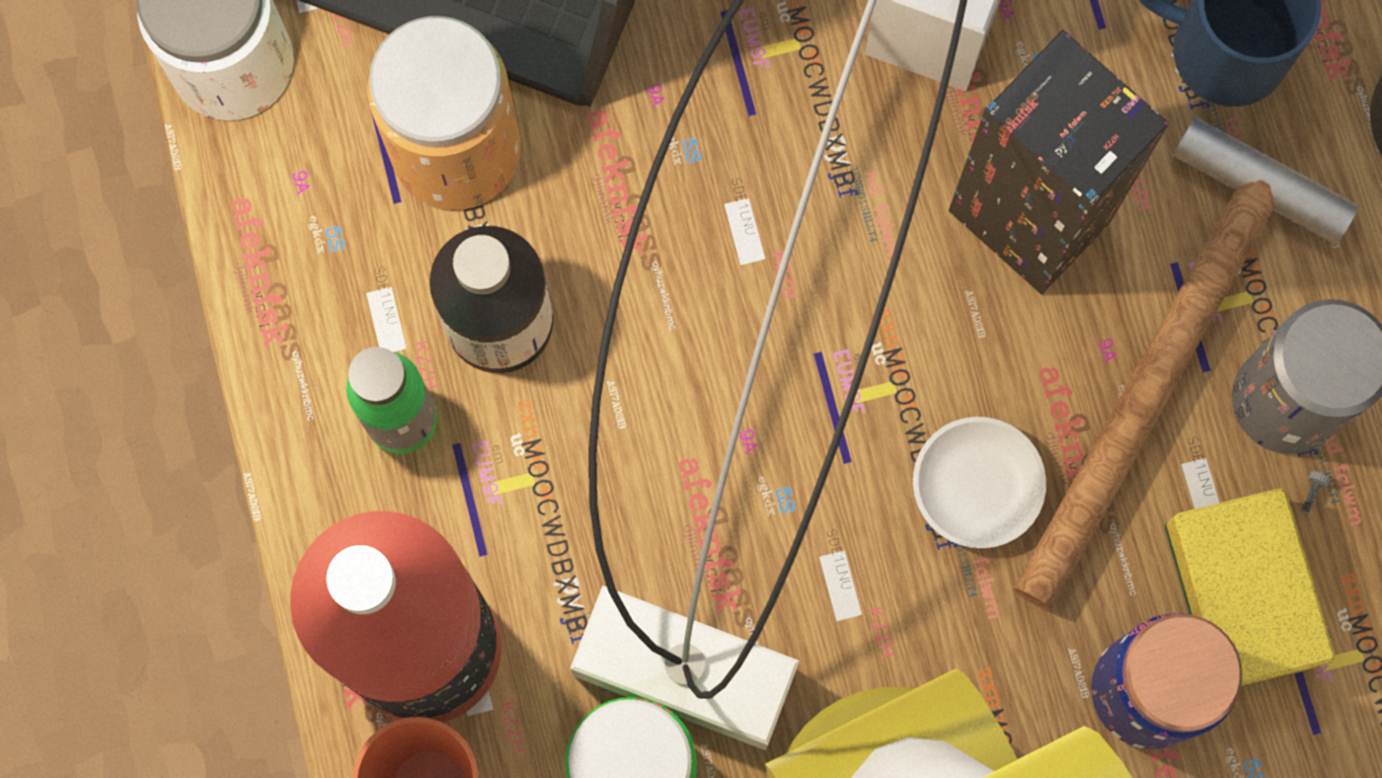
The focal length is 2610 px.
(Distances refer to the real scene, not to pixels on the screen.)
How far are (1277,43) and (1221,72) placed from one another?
7.3cm

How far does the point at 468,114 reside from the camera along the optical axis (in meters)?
1.438

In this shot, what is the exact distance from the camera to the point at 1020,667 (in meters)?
1.513

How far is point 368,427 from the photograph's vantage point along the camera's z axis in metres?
1.471

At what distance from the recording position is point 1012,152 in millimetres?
1394

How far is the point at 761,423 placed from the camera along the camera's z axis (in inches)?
60.73

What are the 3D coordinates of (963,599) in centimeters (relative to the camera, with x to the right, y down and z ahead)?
(15.9, 12.3, 152.1)

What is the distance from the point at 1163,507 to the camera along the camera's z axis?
5.027ft

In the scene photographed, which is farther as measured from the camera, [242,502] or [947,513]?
[242,502]

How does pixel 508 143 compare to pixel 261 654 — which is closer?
pixel 508 143

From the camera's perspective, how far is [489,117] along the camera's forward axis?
144.7cm

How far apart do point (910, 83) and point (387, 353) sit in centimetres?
37.9

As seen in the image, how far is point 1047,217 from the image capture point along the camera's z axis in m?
1.434

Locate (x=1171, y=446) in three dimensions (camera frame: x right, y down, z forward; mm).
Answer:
(283, 34, 1540)

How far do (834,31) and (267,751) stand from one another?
34.92 inches

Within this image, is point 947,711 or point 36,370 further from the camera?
point 36,370

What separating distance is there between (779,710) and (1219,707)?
24.2 cm
